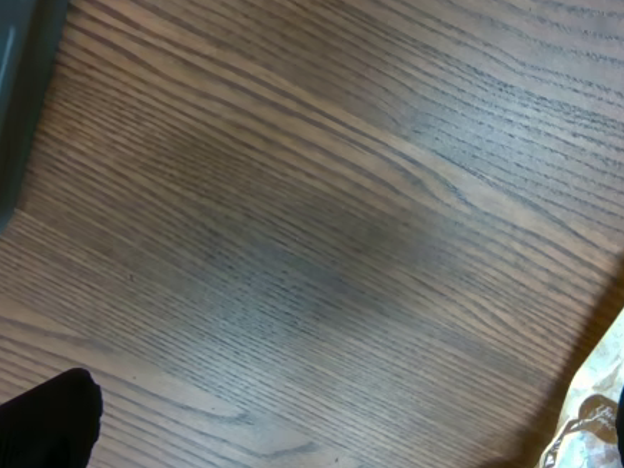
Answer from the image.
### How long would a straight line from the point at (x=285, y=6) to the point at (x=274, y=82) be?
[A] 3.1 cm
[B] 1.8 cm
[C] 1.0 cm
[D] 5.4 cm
[A] 3.1 cm

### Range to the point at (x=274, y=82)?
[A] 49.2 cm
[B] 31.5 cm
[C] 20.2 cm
[C] 20.2 cm

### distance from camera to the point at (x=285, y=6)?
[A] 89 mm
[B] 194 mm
[B] 194 mm

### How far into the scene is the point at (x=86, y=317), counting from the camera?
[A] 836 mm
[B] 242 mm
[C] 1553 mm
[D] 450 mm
[B] 242 mm

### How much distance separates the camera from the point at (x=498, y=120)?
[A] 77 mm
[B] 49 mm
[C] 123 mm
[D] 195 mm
[D] 195 mm

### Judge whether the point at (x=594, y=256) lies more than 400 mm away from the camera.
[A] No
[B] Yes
[A] No

